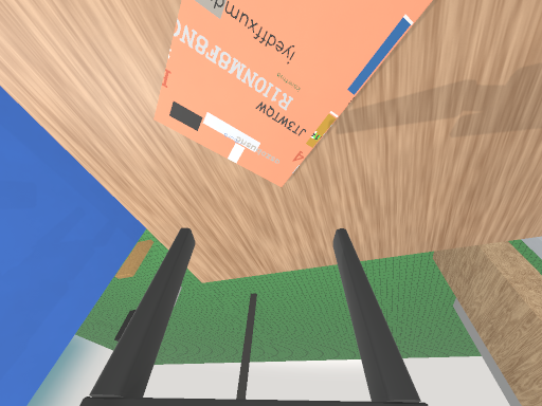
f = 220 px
[request] lateral delta fingertips to the book at <273, 73>
Use millimeters.
[reply] Right by 5 millimeters.
[request] How far am I from the surface at <223, 211>, measured at the fingertips, in millimeters?
[reply] 157 millimeters.
[request] How far must the jaws travel forward to reach the level of the book at <273, 73>, in millimeters?
[reply] 102 millimeters.
[request] How far should the hand move laterally to line up with the surface at <60, 104>, in millimeters?
[reply] Left by 189 millimeters.
[request] how much left or right till im lined up with the surface at <119, 54>
Use millimeters.
[reply] Left by 116 millimeters.
[request] At what distance from the camera does the surface at <119, 54> appear, in millimeters?
[reply] 169 millimeters.
[request] How much does the wrist need to advance for the fingertips to be even with the surface at <60, 104>, in millimeters?
[reply] 123 millimeters.
